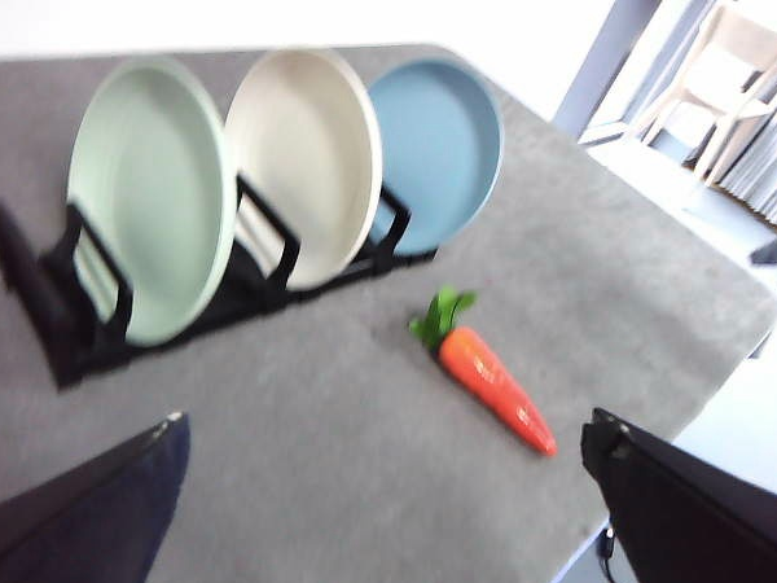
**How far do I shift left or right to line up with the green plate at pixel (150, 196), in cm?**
18.8 cm to the left

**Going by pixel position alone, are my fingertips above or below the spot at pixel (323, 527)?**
above

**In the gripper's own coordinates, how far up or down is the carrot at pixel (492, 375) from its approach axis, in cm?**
17.1 cm down

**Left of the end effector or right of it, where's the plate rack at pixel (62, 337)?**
left

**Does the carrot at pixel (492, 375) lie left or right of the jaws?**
right

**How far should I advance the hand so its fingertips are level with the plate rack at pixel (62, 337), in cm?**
~25.5 cm

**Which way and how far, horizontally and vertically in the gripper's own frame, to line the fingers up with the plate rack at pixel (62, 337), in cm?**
22.2 cm to the left / 8.5 cm down

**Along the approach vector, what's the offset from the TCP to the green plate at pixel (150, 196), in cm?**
~35.1 cm

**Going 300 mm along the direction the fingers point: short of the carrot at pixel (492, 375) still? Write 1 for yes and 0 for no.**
1

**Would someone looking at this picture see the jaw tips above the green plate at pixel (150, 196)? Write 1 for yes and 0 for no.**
0

